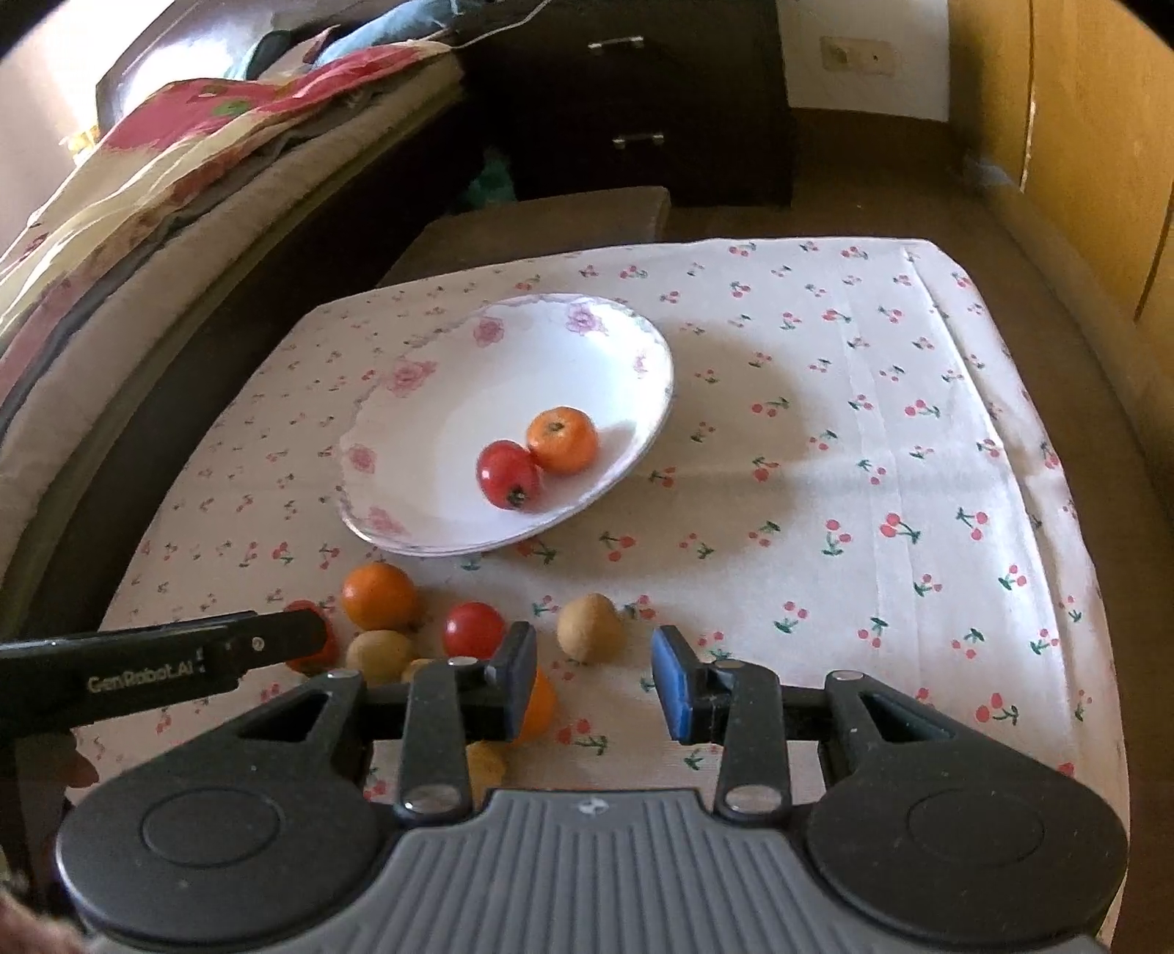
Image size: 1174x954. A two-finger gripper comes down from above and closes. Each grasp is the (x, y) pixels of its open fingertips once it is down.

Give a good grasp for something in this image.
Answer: [[542, 651], [649, 626]]

